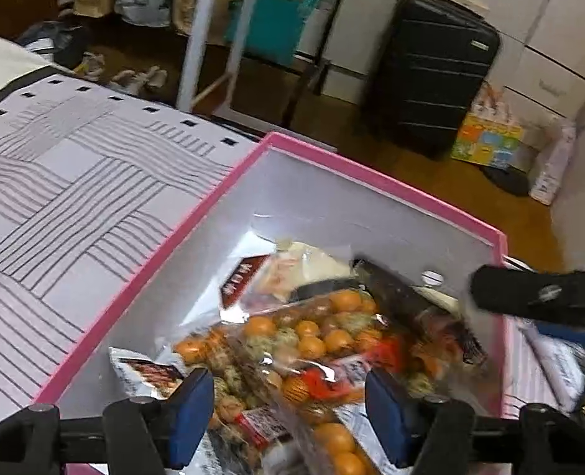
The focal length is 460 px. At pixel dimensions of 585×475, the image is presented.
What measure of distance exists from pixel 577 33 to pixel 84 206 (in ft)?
5.764

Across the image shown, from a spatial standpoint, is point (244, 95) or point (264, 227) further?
point (244, 95)

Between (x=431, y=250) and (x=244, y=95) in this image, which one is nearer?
(x=431, y=250)

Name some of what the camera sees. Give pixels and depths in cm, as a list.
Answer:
- pink box (149, 284): 24.2 cm
- orange-ball snack bag (311, 346): 23.7 cm
- black suitcase (429, 73): 140.4 cm

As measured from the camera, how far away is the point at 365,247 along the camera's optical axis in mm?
390

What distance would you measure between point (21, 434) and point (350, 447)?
0.494ft

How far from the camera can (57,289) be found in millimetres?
311

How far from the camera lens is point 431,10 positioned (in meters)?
1.265

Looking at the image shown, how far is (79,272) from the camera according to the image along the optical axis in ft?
1.081

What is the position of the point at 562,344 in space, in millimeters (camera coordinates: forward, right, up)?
(385, 262, -100)

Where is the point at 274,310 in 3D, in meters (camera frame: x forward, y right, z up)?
(0.264, -0.010, -0.042)

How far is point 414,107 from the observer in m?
1.493

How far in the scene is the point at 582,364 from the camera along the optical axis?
37.2 cm

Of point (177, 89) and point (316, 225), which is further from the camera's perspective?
point (177, 89)

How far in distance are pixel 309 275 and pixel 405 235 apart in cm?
8.7

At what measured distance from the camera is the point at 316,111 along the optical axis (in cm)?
162.2

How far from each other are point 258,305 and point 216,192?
79 mm

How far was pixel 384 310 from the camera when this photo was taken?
261 millimetres
